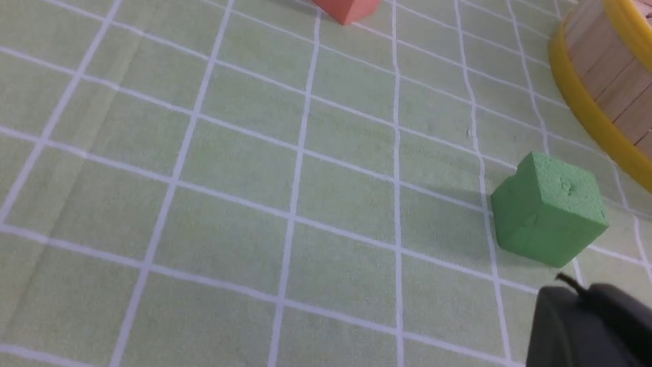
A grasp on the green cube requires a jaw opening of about 5.1 cm.
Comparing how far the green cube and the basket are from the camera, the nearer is the green cube.
